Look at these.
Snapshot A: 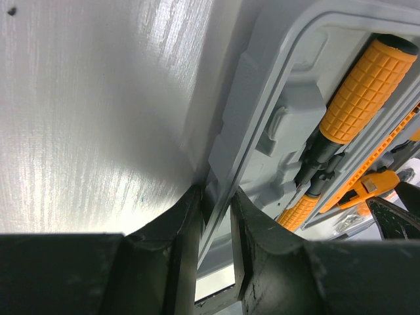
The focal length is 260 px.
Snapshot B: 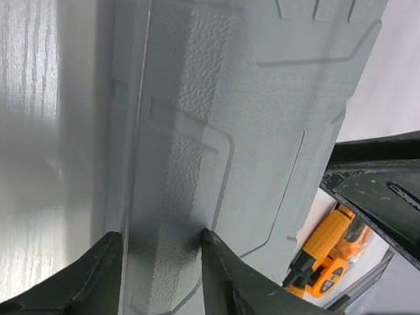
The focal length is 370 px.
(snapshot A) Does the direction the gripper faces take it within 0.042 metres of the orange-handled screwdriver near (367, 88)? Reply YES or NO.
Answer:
NO
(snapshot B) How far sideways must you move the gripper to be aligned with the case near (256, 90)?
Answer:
right: 0.031 metres
